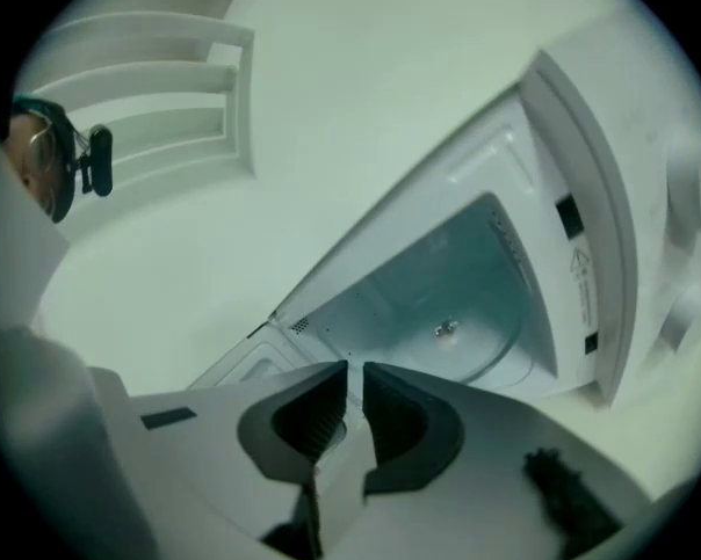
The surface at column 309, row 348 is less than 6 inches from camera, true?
No.
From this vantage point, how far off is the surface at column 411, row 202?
3.5 inches.
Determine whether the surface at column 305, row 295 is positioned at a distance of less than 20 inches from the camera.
Yes.
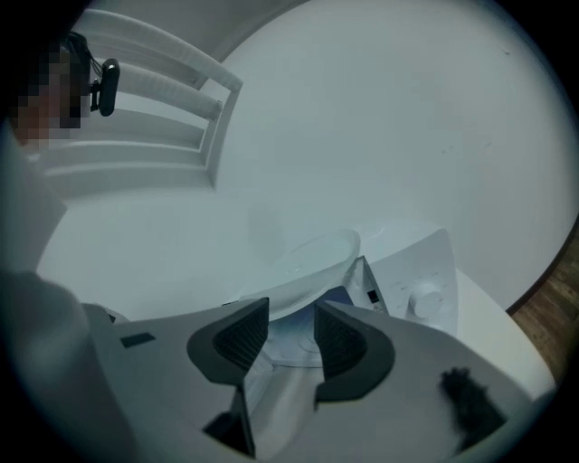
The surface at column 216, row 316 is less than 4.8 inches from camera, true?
Yes.
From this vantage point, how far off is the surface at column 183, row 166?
29.4 inches.
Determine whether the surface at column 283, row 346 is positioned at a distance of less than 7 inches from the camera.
No.
